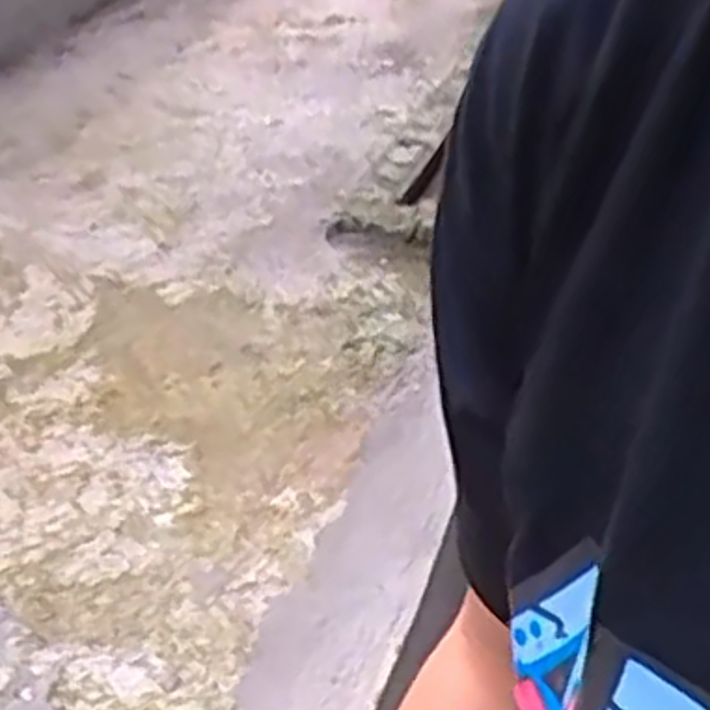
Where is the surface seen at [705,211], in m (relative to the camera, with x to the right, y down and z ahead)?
(0.069, -0.028, 0.228)

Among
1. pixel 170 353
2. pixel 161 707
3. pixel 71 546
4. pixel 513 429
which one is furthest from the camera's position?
pixel 170 353

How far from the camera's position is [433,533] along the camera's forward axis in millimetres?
1259

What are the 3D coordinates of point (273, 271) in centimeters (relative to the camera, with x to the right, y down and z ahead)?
(-12.8, -13.0, 181.8)

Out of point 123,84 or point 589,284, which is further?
point 123,84

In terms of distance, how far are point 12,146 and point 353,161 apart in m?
0.715

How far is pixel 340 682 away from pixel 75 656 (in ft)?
0.867

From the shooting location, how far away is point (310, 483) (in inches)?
53.91

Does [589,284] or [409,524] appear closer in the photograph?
[589,284]

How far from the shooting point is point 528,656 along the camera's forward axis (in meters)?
0.291

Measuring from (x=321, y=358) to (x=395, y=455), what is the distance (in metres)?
0.260

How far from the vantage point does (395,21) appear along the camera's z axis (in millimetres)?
2808

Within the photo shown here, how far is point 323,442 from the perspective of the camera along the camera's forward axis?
1.439 m

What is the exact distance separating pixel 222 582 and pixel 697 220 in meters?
1.038

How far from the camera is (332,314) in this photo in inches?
67.23

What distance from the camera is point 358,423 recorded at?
57.56 inches

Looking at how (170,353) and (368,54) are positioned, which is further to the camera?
(368,54)

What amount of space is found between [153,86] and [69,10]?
0.284 m

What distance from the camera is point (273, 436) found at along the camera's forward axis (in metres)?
1.451

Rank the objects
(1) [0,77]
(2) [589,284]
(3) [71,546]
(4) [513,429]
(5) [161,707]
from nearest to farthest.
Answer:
(2) [589,284] < (4) [513,429] < (5) [161,707] < (3) [71,546] < (1) [0,77]

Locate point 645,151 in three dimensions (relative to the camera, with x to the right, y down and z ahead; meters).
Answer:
(0.060, -0.042, 0.242)

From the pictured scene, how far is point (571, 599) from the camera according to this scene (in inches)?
10.99

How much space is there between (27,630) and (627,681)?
3.375 ft
